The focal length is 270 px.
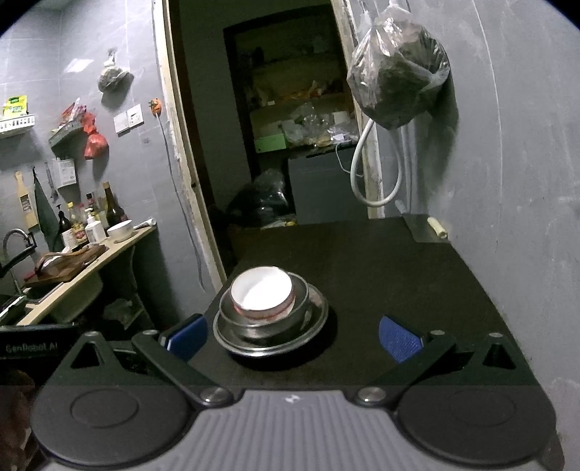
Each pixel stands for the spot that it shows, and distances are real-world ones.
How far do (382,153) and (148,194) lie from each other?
97.4cm

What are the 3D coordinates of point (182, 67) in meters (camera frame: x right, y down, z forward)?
(-0.484, -0.798, 0.880)

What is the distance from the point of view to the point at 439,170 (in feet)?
1.719

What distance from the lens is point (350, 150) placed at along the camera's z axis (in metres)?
1.219

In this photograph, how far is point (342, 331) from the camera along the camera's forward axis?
1.137ft

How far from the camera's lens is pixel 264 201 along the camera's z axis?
1.929 m

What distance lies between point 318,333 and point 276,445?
32.2cm

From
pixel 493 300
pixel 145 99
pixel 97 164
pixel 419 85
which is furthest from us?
pixel 97 164

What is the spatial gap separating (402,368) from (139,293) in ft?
4.715

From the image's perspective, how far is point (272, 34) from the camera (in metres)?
1.715

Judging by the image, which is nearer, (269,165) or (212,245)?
(212,245)

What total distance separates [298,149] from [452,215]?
1.736m

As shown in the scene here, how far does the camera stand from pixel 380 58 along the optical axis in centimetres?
38.5

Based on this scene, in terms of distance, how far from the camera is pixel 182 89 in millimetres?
906

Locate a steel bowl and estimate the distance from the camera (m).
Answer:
[265,314], 0.322 m

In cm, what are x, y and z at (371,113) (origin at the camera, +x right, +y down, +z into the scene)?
(17.4, -31.5, 53.4)

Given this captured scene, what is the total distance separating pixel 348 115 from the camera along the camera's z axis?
6.405 ft

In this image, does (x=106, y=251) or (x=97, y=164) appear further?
(x=97, y=164)
